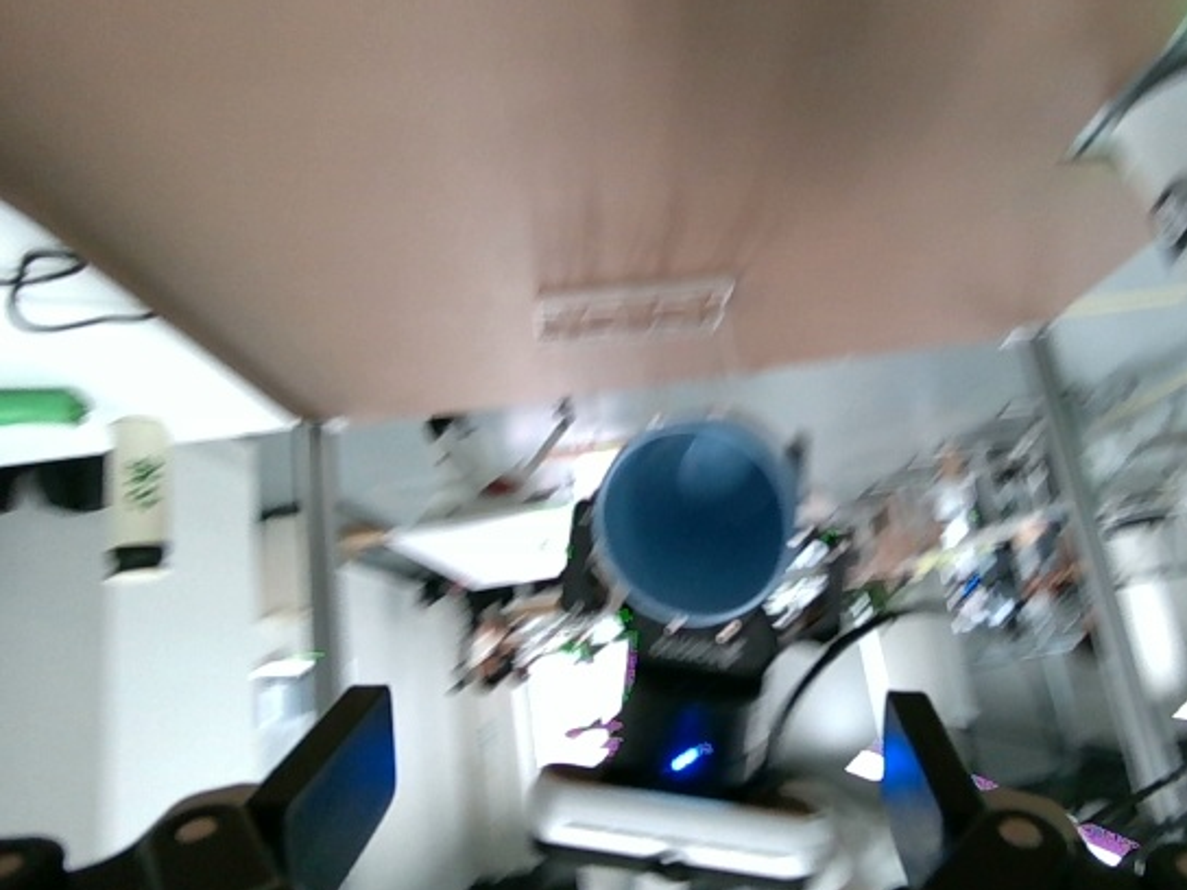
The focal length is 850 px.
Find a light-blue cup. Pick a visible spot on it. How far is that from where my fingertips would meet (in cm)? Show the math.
Where the fingertips would meet: at (648, 707), depth ≈ 16.4 cm
Light-blue cup: at (694, 500), depth ≈ 36.2 cm
Ahead = object depth - fingertip depth = 36.2 - 16.4 = 19.8 cm
Right of the fingertips ≈ 0.7 cm
Down from the fingertips ≈ -1.7 cm
Distance = √(ahead² + right² + down²) = √(19.8² + 0.7² + (-1.7)²) = 19.9 cm
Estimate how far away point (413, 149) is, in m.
0.668
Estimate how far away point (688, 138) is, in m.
0.719
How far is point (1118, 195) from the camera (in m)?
0.972
